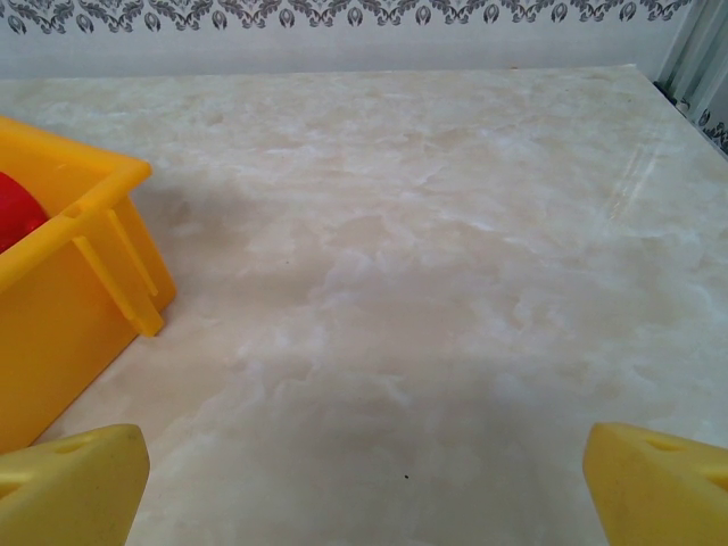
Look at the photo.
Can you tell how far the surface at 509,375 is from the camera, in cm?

20.0 cm

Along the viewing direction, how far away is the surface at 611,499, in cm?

8.5 cm

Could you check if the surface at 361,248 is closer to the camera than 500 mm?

yes

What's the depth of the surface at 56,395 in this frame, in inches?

7.2 in

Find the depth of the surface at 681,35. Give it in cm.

39.7 cm

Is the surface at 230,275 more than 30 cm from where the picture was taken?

no

